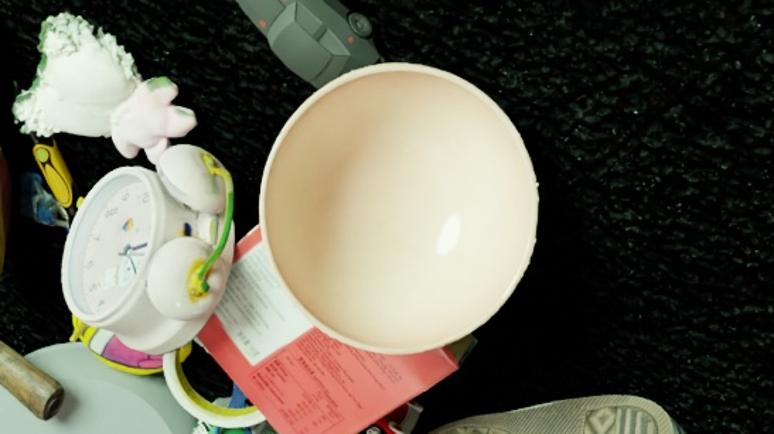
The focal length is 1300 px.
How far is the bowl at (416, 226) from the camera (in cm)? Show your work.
Edge pixels: (399, 63), (399, 354)
Physical size ≈ 16.1 cm
Size in pixels = 354 - 63 = 291 px
Depth = focal length · physical size / size in pixels = 1300 · 16.1 / 291 = 71.9 cm
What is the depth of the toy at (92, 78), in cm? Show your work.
Edge pixels: (37, 69), (196, 125)
Physical size ≈ 10.4 cm
Size in pixels = √((196 - 37)² + (125 - 69)²) = 169 px
Depth = focal length · physical size / size in pixels = 1300 · 10.4 / 169 = 80.0 cm
